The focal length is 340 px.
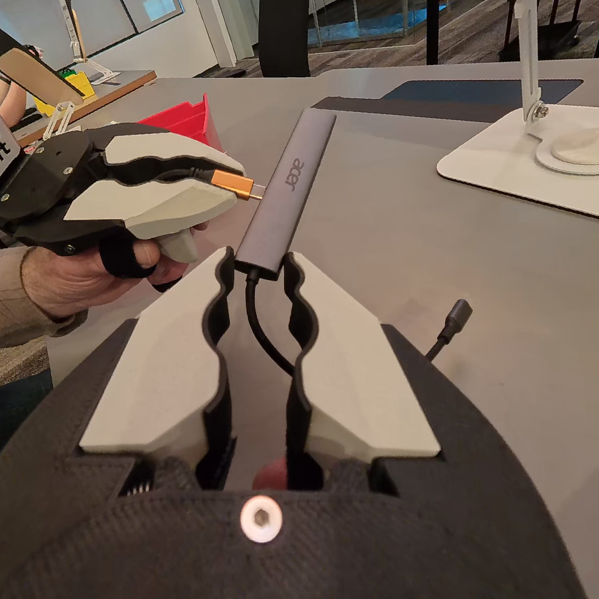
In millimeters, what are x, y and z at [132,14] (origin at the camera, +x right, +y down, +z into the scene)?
(-2135, -3621, 3927)

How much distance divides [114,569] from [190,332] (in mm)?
51

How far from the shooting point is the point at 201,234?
436mm

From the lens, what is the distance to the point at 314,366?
82mm

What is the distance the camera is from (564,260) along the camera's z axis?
0.28 metres

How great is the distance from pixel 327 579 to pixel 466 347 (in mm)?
228

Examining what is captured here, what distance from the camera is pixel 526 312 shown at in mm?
255

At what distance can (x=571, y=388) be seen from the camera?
216 millimetres

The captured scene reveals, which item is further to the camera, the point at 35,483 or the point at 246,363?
the point at 246,363

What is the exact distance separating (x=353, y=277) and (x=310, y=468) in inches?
6.56

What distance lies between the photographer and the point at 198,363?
0.08m

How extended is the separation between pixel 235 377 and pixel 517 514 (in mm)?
232

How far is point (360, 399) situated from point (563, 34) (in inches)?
107.97

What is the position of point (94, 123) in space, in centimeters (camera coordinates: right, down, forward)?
(-83.9, -71.6, 125.5)

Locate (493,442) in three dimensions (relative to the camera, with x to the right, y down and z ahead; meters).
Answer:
(0.036, 0.027, 0.071)

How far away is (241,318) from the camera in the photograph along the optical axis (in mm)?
315

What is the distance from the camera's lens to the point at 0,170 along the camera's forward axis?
180 mm

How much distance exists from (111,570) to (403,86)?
2.339 ft

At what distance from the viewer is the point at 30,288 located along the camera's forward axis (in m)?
0.23
